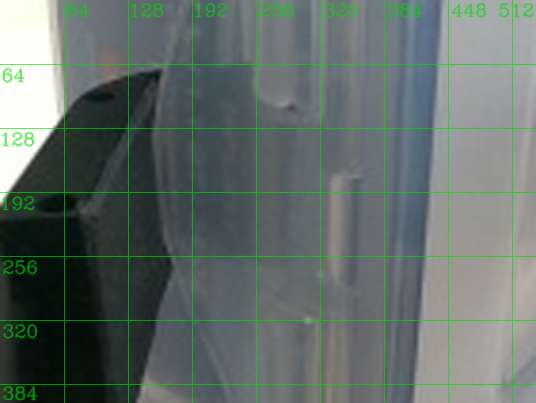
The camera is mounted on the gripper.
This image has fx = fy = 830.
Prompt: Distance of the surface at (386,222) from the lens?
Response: 98 millimeters

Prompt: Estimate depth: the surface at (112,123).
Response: 96 millimeters

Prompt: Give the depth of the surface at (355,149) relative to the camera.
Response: 97 millimeters

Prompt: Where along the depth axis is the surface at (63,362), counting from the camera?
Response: 83 millimeters

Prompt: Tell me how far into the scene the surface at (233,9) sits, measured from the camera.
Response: 99 millimeters

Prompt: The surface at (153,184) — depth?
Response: 105 millimeters

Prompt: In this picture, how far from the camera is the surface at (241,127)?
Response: 104 millimeters

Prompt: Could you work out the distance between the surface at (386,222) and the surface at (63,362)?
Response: 40 millimeters

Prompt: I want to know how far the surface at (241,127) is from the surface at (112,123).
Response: 17 millimeters

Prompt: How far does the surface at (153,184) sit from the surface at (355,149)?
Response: 26 millimeters

